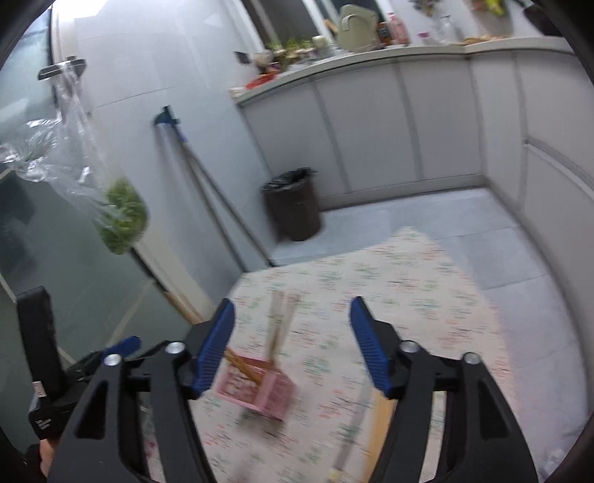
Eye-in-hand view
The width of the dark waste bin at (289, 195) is 235 millimetres.
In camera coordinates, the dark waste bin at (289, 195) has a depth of 1008 millimetres.
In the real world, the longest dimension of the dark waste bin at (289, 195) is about 366 millimetres.
